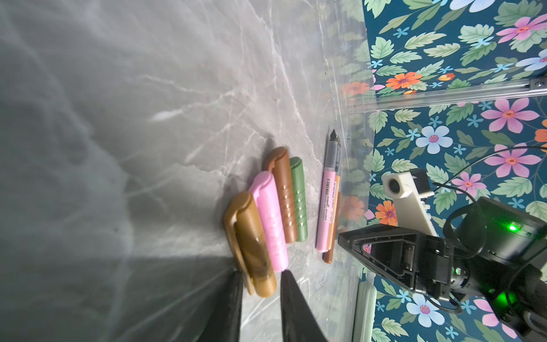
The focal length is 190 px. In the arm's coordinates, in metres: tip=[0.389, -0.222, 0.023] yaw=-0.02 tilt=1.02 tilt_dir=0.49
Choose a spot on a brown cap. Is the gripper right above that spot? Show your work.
Brown cap: pixel (242, 217)
Spot straight below the gripper: (240, 275)
Offset right in the image ~ -0.012 m
Offset up in the image ~ 0.033 m
Image right, in the arm's axes = (cos(yaw), sin(yaw)) = (cos(-0.02), sin(-0.02)) = (1.000, -0.020)
Image up, in the arm's axes = (-sin(yaw), cos(yaw)) = (0.020, 1.000)
Move = offset right * image right + offset up * image up = -0.012 * (1.000, -0.020) + 0.033 * (0.020, 1.000) = (-0.011, 0.033) m
Goal = tip + move = (0.389, -0.222) + (-0.011, 0.033) = (0.378, -0.189) m
Distance to move = sqrt((-0.011)**2 + 0.033**2) = 0.035 m
Lined up (within 0.02 m)? 0.035 >= 0.02, so no
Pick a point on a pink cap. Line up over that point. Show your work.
Pink cap: pixel (263, 189)
Spot straight below the gripper: (240, 275)
Offset right in the image ~ 0.003 m
Offset up in the image ~ 0.043 m
Image right, in the arm's axes = (cos(yaw), sin(yaw)) = (cos(-0.02), sin(-0.02)) = (1.000, -0.020)
Image up, in the arm's axes = (-sin(yaw), cos(yaw)) = (0.020, 1.000)
Move = offset right * image right + offset up * image up = 0.003 * (1.000, -0.020) + 0.043 * (0.020, 1.000) = (0.004, 0.043) m
Goal = tip + move = (0.389, -0.222) + (0.004, 0.043) = (0.393, -0.179) m
Distance to move = sqrt(0.004**2 + 0.043**2) = 0.043 m
Already lined up (within 0.02 m)? 0.043 >= 0.02, so no
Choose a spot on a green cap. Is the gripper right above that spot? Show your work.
Green cap: pixel (297, 166)
Spot straight below the gripper: (240, 275)
Offset right in the image ~ 0.041 m
Offset up in the image ~ 0.053 m
Image right, in the arm's axes = (cos(yaw), sin(yaw)) = (cos(-0.02), sin(-0.02)) = (1.000, -0.020)
Image up, in the arm's axes = (-sin(yaw), cos(yaw)) = (0.020, 1.000)
Move = offset right * image right + offset up * image up = 0.041 * (1.000, -0.020) + 0.053 * (0.020, 1.000) = (0.042, 0.052) m
Goal = tip + move = (0.389, -0.222) + (0.042, 0.052) = (0.431, -0.170) m
Distance to move = sqrt(0.042**2 + 0.052**2) = 0.067 m
Lined up (within 0.02 m)? 0.067 >= 0.02, so no
